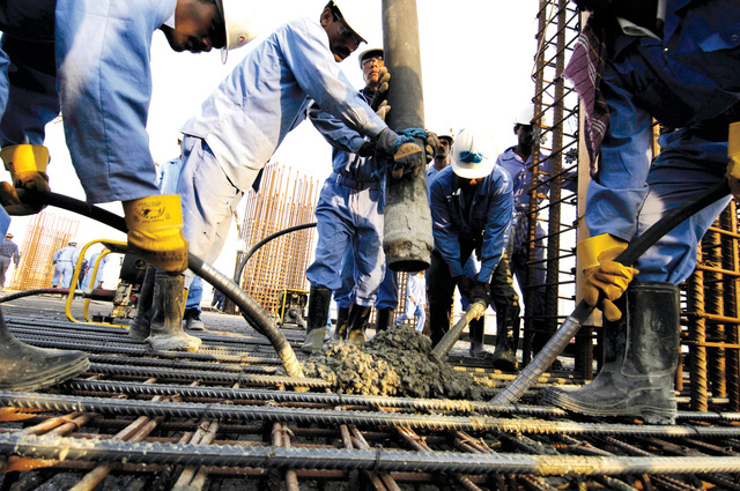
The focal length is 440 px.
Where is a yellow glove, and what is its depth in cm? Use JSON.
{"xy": [604, 273], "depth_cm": 121.9}
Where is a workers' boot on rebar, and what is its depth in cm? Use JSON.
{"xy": [634, 361], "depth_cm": 123.8}
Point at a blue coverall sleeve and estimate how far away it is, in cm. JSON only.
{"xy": [327, 80], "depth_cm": 166.0}
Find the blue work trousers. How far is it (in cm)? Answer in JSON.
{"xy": [353, 233], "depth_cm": 228.1}
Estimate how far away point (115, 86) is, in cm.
97.9
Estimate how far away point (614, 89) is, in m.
1.350
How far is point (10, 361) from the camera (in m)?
0.958
